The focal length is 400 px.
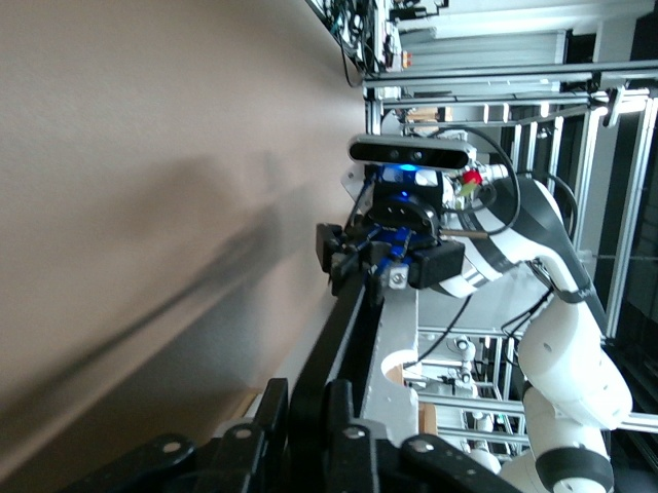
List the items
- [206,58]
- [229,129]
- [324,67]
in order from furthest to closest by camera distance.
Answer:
[324,67], [229,129], [206,58]

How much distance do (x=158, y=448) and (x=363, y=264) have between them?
189 mm

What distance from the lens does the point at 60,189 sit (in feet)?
0.66

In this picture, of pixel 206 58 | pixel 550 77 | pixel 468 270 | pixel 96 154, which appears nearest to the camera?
pixel 96 154

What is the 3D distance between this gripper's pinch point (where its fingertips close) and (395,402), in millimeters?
55

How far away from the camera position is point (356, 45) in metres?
1.06

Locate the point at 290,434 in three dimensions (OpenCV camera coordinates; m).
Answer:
(-0.015, 0.065, 0.141)

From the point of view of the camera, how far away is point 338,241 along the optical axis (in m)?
0.31

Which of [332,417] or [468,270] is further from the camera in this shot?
[468,270]

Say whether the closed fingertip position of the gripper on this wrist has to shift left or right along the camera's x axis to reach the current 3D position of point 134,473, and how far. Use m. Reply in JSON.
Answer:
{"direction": "left", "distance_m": 0.039}

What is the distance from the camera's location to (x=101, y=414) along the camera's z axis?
23.2cm

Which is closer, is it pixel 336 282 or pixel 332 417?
pixel 332 417

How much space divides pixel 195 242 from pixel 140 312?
8.3 centimetres

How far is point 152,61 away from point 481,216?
405 millimetres

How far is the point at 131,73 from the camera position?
0.819ft

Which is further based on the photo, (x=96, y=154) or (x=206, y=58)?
(x=206, y=58)

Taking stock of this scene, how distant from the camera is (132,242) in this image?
25.5 centimetres

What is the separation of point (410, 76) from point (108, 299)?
1.26m

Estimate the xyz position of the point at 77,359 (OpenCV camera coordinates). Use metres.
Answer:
(-0.138, 0.059, 0.215)

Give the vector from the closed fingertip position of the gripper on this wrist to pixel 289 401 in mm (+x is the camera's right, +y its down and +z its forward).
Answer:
(-5, -7, -18)

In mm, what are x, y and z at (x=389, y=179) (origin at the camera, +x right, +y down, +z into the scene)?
(48, -60, 334)

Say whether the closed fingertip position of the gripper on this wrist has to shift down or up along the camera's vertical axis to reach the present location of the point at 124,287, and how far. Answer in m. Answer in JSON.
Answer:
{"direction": "up", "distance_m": 0.039}

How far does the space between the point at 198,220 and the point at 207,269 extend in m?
0.04

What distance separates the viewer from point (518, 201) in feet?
1.56

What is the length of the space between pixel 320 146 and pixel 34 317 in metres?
0.61

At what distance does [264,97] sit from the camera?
47.0 centimetres

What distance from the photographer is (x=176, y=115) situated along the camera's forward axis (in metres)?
0.30
